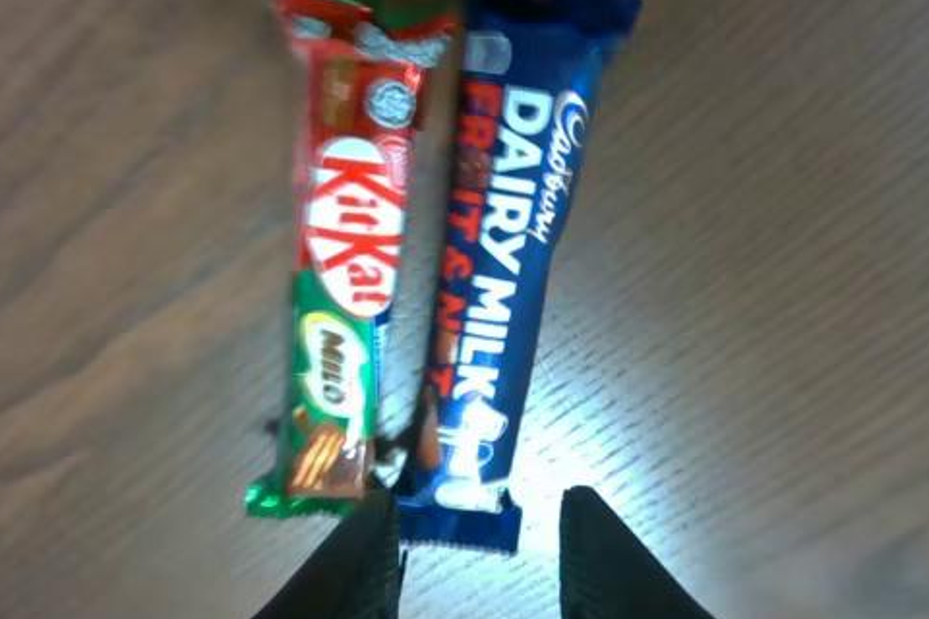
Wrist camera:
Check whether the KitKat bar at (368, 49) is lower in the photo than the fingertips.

No

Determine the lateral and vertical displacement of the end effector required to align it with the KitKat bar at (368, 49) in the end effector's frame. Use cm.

Left: 2.2 cm, then up: 6.6 cm

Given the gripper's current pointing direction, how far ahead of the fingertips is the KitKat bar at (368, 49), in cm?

7.0 cm

